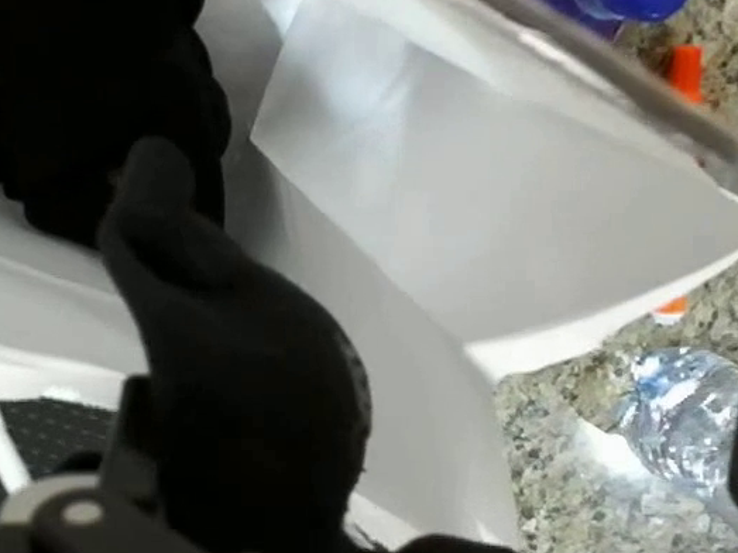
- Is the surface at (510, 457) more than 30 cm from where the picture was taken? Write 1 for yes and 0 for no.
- 1
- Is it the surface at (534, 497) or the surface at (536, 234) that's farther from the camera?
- The surface at (534, 497) is farther.
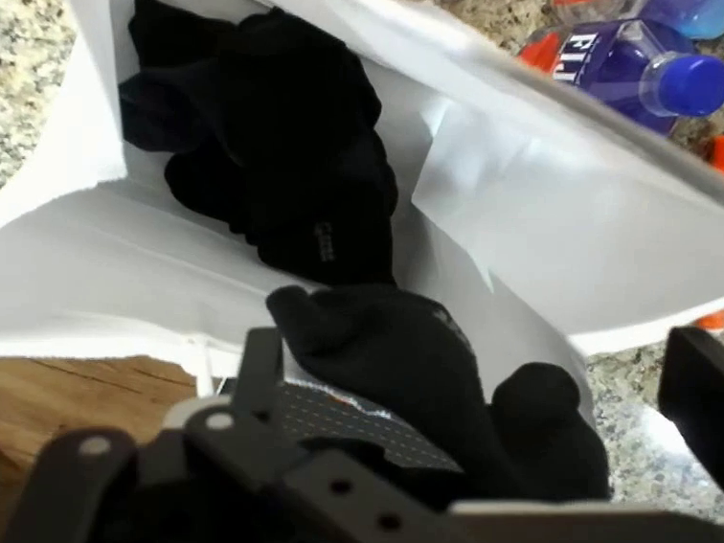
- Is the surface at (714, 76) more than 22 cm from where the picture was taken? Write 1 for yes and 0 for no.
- 1
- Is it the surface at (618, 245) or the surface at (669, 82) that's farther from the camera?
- The surface at (669, 82) is farther.
